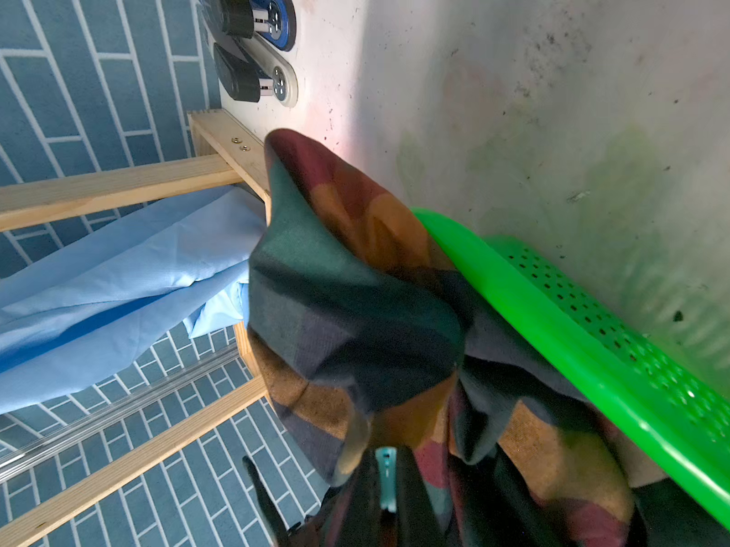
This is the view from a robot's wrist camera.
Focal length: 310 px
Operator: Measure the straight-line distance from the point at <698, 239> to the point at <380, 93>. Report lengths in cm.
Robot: 21.3 cm
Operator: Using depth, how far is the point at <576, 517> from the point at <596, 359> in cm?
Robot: 10.3 cm
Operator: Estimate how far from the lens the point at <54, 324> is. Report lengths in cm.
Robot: 25.2 cm
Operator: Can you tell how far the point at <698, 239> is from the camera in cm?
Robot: 13.0 cm
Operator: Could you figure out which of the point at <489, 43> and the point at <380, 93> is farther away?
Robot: the point at <380, 93>
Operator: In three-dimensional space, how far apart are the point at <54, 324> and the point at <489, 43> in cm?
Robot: 35.8 cm
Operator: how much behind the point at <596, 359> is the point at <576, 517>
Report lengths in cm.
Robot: 4.9 cm
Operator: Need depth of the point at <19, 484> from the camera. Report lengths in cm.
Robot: 67.8 cm
